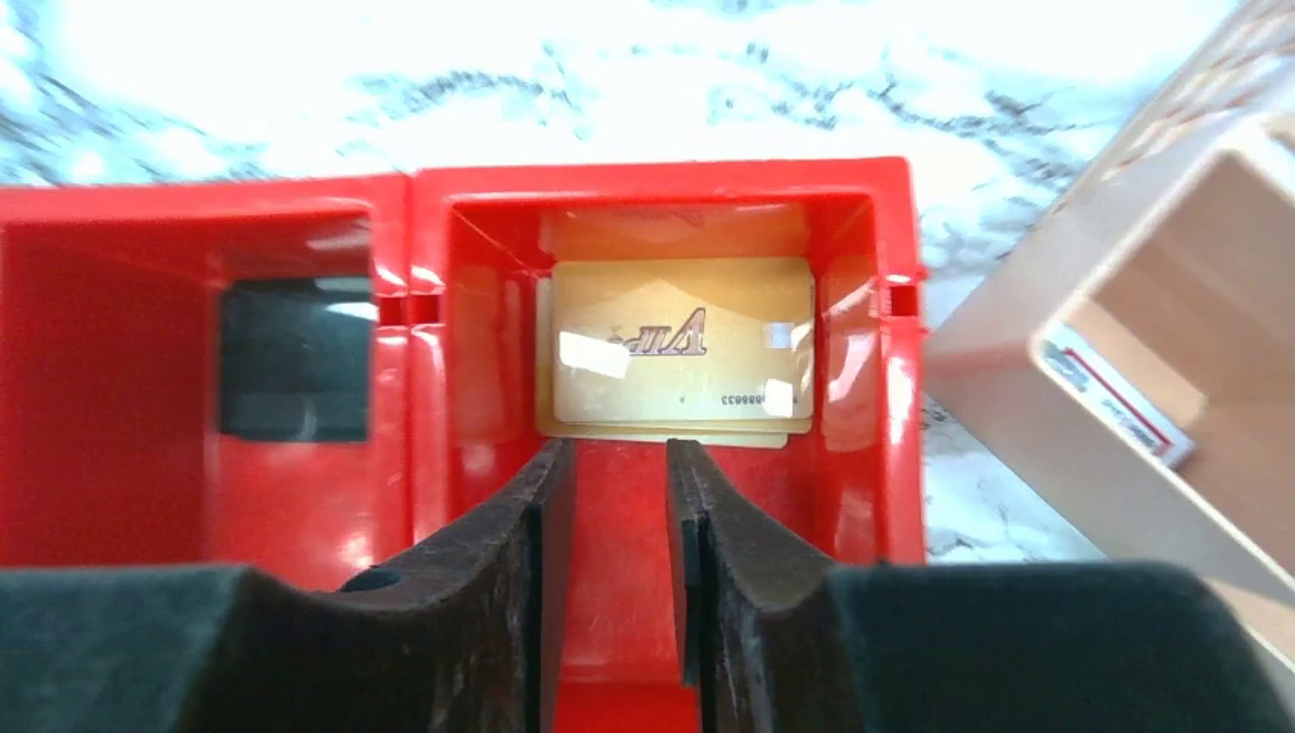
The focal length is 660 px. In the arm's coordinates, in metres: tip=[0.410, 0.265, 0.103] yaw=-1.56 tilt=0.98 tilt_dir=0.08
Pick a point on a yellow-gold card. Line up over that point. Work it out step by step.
Yellow-gold card: pixel (681, 332)
Going straight down, the gripper lands at: (652, 446)
Error right in the image ≈ 0.010 m
Error up in the image ≈ 0.038 m
Image right, in the arm's axes = (cos(yaw), sin(yaw)) = (cos(-1.56), sin(-1.56)) = (0.011, -1.000)
Image up, in the arm's axes = (-sin(yaw), cos(yaw)) = (1.000, 0.011)
Move = error right × image right + error up × image up = 0.010 × (0.011, -1.000) + 0.038 × (1.000, 0.011) = (0.038, -0.010) m
New position = tip + move = (0.410, 0.265) + (0.038, -0.010) = (0.448, 0.255) m
Length of the move = √(0.038² + (-0.010)²) = 0.039 m
Lined up before the move (within 0.02 m)? 0.039 ≥ 0.02, so no
